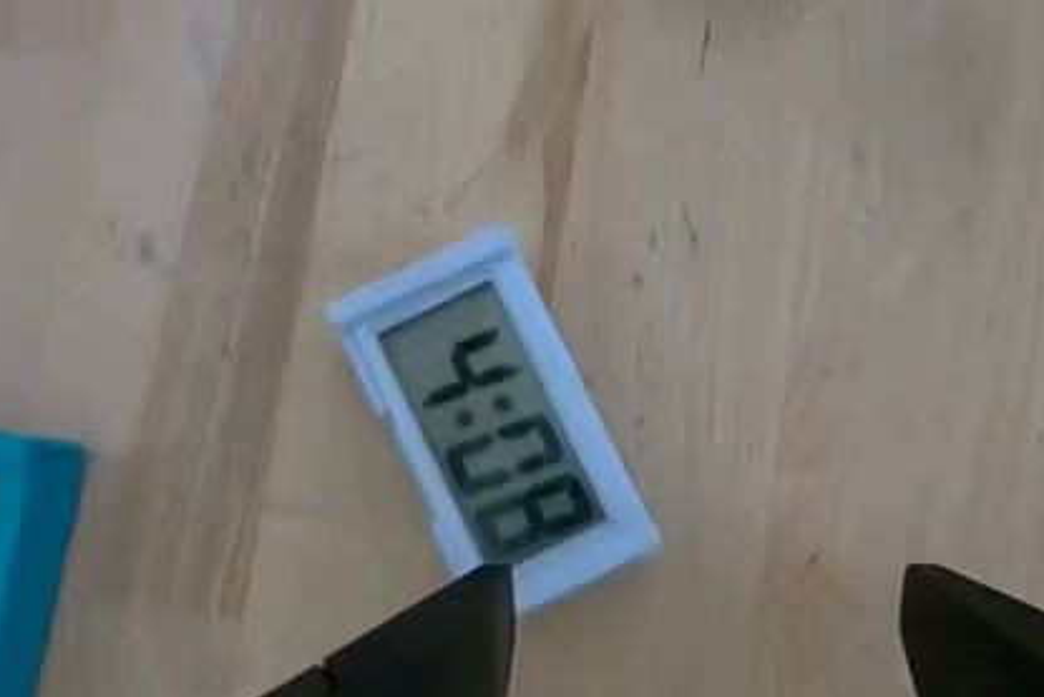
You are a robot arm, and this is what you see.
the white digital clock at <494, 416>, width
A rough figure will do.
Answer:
3cm.
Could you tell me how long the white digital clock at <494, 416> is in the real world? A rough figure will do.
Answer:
6cm.
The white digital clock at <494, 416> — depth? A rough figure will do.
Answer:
14cm.
